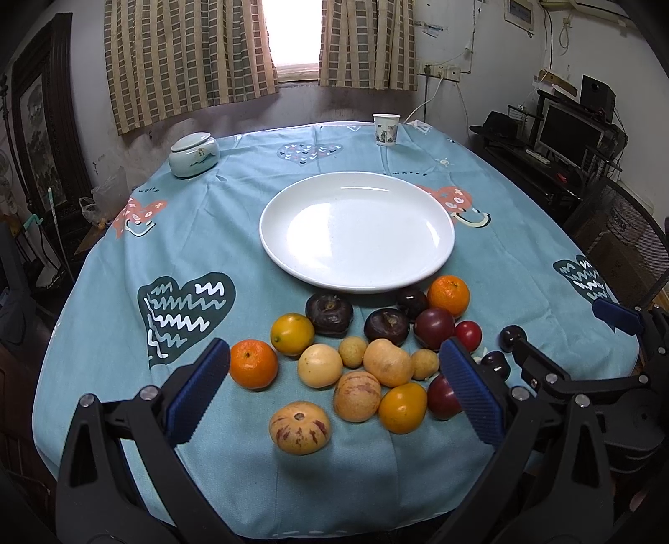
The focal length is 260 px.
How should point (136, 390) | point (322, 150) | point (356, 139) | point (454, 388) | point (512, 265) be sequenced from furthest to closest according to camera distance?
1. point (356, 139)
2. point (322, 150)
3. point (512, 265)
4. point (136, 390)
5. point (454, 388)

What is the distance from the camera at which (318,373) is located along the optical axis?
7.50 inches

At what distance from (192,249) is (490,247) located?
0.440 meters

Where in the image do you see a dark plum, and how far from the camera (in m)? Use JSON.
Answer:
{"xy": [443, 398], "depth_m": 0.165}

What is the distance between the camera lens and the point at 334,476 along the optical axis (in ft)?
0.470

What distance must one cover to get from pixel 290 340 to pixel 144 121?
132.5cm

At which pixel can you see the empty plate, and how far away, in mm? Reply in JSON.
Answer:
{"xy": [356, 230], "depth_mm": 353}

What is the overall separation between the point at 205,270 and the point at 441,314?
0.284m

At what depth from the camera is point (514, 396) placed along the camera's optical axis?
6.0cm

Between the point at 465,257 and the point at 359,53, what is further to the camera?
the point at 359,53

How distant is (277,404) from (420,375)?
12.4 cm

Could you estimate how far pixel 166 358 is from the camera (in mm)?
217

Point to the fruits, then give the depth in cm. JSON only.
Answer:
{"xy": [368, 356], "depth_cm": 19.7}

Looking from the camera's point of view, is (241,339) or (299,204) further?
(299,204)

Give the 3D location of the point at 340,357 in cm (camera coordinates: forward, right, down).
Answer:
(20.3, 0.5, 7.6)

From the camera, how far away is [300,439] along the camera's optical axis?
0.145m

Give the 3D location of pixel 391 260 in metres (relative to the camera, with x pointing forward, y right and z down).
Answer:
(0.310, 0.070, -0.006)

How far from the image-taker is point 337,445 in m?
0.164

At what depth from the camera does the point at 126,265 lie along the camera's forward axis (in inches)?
11.71

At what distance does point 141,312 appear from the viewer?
238 millimetres
